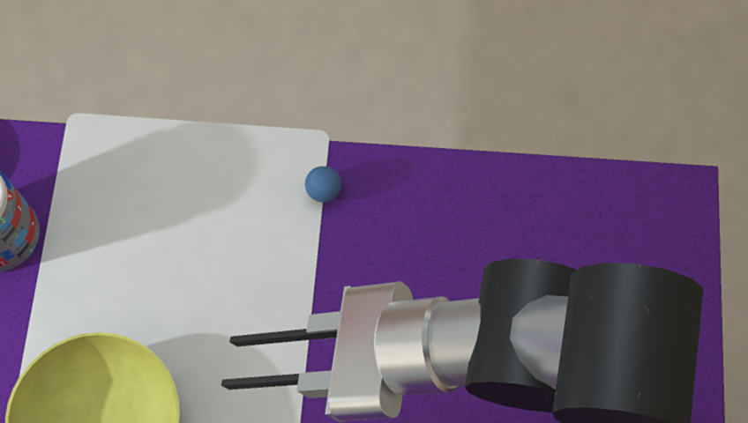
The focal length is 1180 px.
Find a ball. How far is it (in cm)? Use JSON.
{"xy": [323, 184], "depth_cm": 126.8}
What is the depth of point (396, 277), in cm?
127.3
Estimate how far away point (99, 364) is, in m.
1.225
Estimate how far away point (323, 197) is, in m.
1.275
